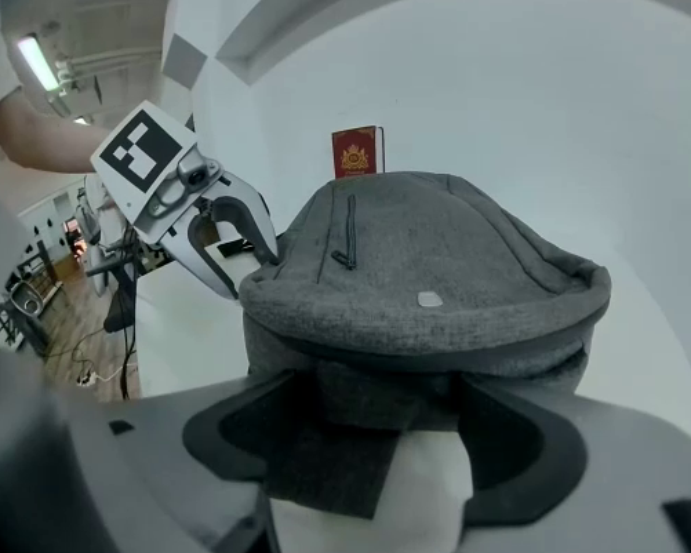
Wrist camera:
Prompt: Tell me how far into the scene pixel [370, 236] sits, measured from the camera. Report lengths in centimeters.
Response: 18.3 centimeters

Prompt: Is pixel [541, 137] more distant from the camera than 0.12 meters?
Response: Yes

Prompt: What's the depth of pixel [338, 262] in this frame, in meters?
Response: 0.168 meters

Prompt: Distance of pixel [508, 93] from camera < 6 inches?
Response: No

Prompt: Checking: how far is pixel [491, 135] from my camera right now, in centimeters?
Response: 31.6 centimeters

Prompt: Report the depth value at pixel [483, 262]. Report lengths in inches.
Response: 5.2 inches

